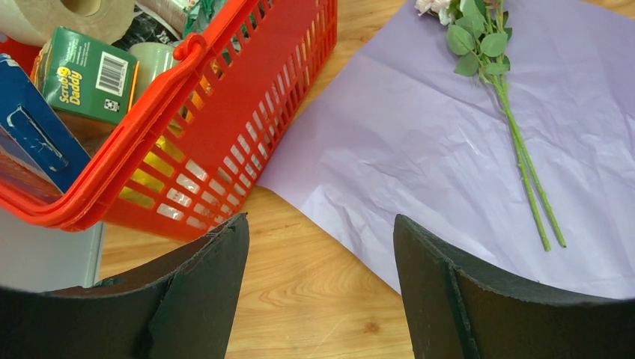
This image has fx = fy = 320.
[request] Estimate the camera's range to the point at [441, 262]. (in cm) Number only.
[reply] 9.1
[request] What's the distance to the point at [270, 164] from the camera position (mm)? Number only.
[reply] 440
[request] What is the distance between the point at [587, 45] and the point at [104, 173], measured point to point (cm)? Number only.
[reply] 61.3
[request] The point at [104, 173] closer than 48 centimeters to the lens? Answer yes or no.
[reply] yes
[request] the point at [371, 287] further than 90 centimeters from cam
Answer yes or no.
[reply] no
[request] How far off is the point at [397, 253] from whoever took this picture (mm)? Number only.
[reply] 141
